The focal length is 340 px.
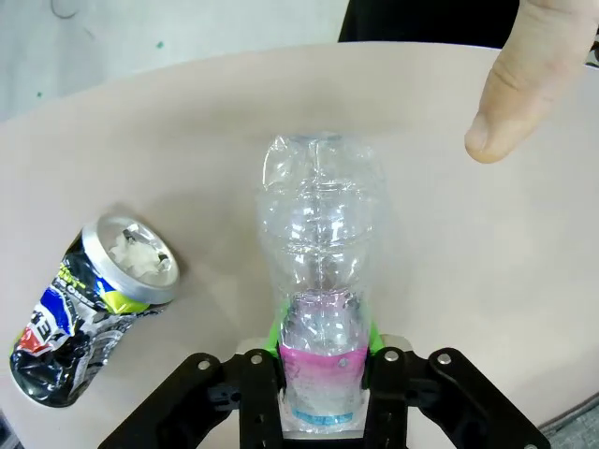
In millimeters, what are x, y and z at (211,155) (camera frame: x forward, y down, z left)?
(157, -35, 44)

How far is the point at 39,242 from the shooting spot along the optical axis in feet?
0.520

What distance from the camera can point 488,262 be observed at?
174mm

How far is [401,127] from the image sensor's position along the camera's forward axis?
0.523 feet

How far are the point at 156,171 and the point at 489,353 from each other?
0.221 metres

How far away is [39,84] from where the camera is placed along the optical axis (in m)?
0.924

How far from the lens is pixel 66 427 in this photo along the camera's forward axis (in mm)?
181

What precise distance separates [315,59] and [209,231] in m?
0.100

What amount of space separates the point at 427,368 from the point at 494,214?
0.107 meters

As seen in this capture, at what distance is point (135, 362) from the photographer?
17.4 cm

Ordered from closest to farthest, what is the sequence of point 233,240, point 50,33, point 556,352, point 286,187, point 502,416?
point 502,416 < point 286,187 < point 233,240 < point 556,352 < point 50,33

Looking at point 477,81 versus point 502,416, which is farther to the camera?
point 477,81

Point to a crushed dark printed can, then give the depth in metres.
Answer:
(93,304), 0.125 metres

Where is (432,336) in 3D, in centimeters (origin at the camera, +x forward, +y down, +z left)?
(17.9, 6.2, -7.4)

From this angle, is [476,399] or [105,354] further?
[105,354]

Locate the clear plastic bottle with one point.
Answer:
(321,253)

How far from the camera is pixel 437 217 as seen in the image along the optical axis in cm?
16.8

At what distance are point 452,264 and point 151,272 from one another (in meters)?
0.153

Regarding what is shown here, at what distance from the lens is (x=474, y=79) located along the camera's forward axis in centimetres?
15.7
